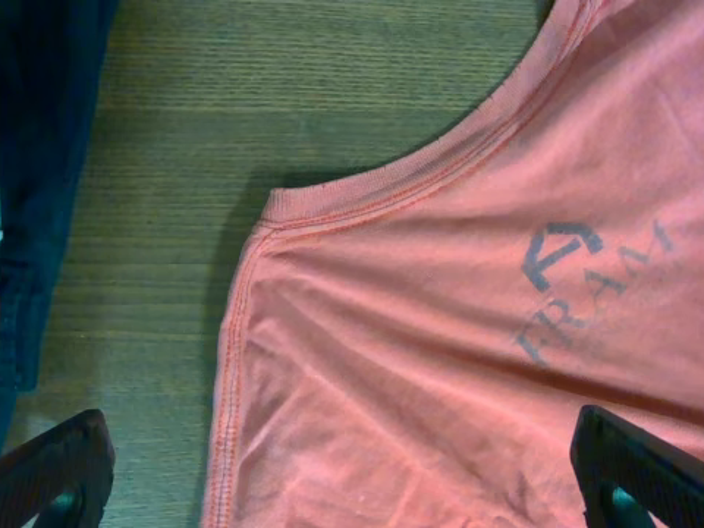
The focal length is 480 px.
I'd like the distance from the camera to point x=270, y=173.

About 21.8 cm

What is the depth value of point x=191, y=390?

About 21.5 cm

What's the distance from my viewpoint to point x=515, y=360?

About 23.3 cm

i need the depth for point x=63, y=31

About 16.9 cm

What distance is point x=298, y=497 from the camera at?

About 22.1 cm

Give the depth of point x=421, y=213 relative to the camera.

About 22.6 cm

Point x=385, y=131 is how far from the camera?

About 22.4 cm

